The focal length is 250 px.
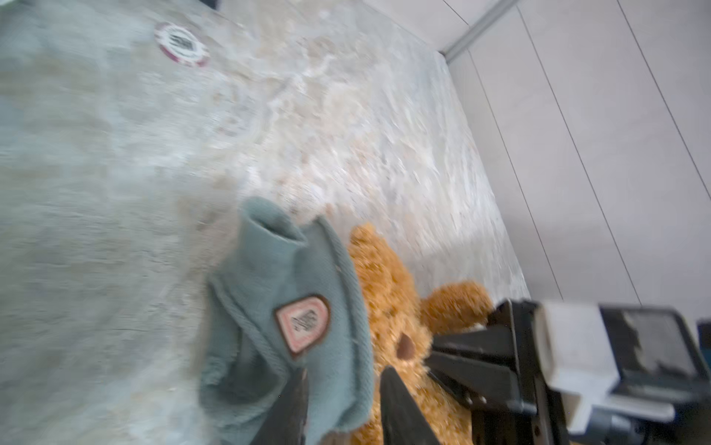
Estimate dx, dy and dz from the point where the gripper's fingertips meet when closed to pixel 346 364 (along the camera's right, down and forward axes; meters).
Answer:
(0.003, 0.021, 0.055)

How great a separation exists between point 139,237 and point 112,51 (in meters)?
0.14

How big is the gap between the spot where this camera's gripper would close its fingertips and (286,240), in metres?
0.08

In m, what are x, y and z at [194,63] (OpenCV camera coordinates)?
(-0.140, -0.153, 0.233)

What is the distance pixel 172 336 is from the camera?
0.17 metres

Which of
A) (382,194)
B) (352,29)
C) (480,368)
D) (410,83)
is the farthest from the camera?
(410,83)

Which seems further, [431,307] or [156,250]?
[431,307]

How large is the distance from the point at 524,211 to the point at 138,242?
788mm

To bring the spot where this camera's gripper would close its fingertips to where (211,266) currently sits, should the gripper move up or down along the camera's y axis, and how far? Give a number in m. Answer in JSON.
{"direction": "up", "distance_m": 0.029}

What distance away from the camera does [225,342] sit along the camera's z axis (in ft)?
0.57

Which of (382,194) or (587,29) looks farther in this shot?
(587,29)

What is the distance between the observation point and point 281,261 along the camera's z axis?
16.0 cm

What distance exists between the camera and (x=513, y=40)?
62.6 centimetres

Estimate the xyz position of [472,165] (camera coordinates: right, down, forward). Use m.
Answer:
(0.318, -0.163, 0.608)

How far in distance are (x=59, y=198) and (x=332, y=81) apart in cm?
31.8

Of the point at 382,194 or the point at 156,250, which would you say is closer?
the point at 156,250

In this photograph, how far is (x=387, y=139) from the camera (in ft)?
1.33

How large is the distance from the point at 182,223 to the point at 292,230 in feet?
0.30

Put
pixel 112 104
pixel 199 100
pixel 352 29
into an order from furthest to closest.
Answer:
1. pixel 352 29
2. pixel 199 100
3. pixel 112 104

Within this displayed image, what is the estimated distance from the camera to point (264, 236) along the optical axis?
149 mm

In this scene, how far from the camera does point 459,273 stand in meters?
0.44

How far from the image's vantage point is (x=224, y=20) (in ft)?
0.88

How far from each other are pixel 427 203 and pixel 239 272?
0.35m

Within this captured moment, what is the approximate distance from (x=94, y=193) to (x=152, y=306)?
81mm

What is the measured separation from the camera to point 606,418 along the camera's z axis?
0.15 metres

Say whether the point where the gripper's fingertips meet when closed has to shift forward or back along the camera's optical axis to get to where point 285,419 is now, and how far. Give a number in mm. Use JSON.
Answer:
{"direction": "back", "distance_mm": 27}

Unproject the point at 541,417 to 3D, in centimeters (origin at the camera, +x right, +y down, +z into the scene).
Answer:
(12.3, 10.4, 15.3)
